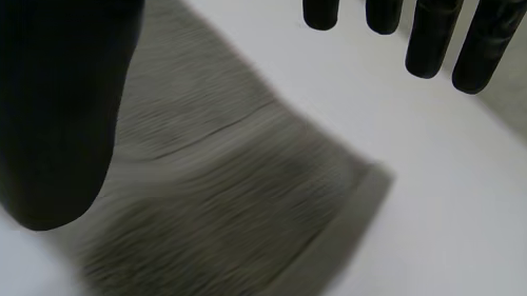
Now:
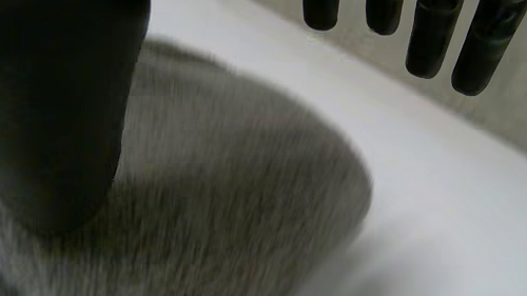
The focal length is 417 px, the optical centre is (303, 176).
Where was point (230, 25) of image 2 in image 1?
out of view
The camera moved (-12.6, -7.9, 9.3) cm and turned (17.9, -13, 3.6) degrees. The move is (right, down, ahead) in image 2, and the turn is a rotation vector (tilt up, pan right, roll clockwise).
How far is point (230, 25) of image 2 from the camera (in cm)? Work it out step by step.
Match in image 1: out of view, so can't triangulate
Depth: about 64.4 cm
